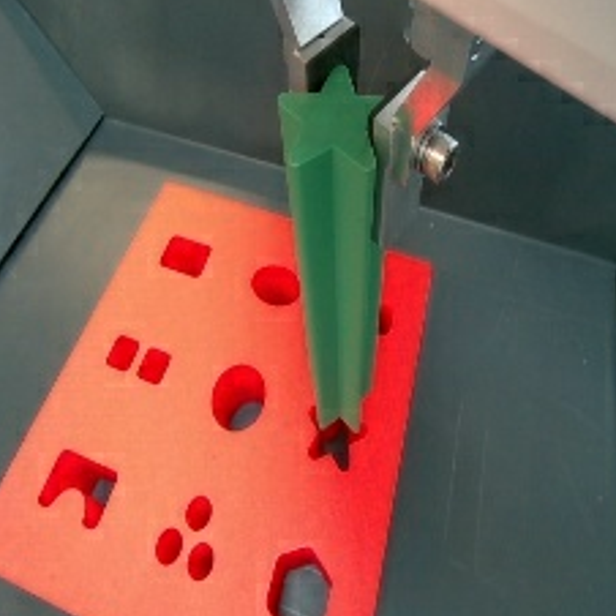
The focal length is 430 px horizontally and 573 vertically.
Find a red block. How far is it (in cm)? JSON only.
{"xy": [189, 497], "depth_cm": 25.2}
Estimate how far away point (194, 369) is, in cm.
28.8
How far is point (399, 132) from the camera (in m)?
0.112
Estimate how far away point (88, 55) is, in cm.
43.0
